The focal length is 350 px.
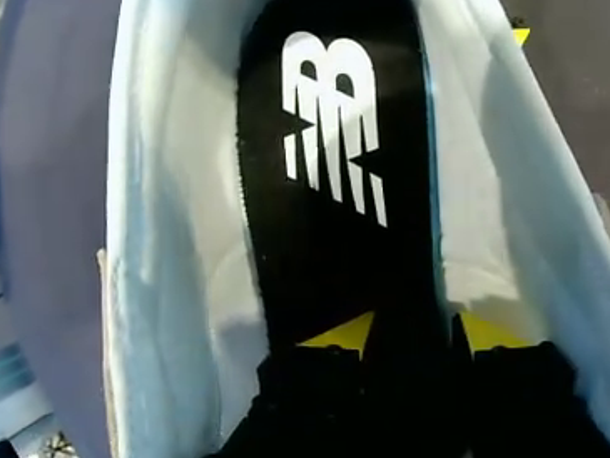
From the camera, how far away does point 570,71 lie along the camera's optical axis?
0.102 m

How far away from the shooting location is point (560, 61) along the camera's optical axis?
0.103 meters

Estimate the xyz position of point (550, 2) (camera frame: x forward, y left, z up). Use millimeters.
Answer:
(99, -98, 98)

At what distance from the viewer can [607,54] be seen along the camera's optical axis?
0.308 ft

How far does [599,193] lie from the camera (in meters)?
0.105

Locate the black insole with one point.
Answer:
(338, 149)

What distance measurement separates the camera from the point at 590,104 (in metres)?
0.101

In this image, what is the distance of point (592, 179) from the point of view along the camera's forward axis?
105 mm

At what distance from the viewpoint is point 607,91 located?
0.097 meters

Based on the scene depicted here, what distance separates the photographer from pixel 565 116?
10.6 centimetres
